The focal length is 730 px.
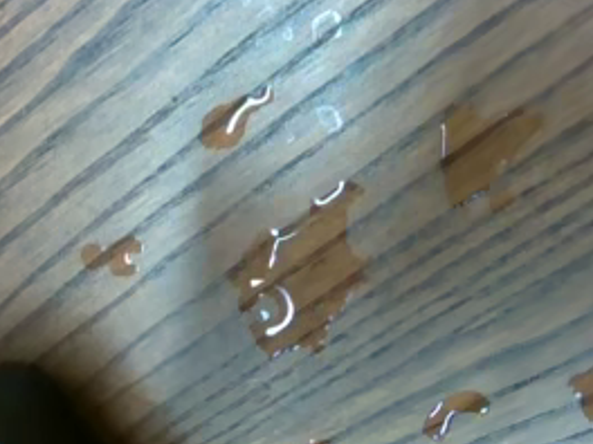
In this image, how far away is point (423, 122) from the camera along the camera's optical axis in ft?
0.564

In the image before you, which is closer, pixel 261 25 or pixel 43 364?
pixel 261 25

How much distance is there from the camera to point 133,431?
0.196 m

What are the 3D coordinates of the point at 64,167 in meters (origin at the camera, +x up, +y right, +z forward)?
(0.014, -0.059, 0.184)

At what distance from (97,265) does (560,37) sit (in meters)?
0.124

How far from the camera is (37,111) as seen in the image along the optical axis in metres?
0.182

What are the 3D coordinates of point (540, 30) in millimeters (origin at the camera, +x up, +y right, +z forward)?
(42, 54, 166)

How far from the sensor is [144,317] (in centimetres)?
18.9

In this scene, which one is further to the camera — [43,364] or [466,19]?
[43,364]

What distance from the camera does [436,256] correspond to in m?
0.177

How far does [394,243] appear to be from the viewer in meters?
0.178

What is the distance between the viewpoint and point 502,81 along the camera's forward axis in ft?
0.553

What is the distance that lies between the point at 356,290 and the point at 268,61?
5.9 centimetres

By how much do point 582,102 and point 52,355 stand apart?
0.148m

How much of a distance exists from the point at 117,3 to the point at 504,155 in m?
0.097

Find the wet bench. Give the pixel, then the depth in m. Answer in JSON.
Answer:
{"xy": [499, 23], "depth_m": 0.166}

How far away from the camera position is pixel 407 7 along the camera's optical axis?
168 mm
